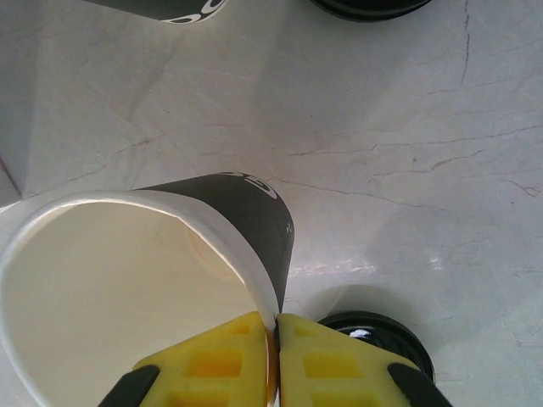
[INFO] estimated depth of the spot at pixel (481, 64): 168 millimetres
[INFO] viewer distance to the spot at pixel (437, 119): 179 millimetres
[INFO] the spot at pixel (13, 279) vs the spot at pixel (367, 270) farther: the spot at pixel (367, 270)
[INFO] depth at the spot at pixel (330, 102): 185 millimetres
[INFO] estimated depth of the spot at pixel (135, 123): 206 millimetres
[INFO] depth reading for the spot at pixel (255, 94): 190 millimetres
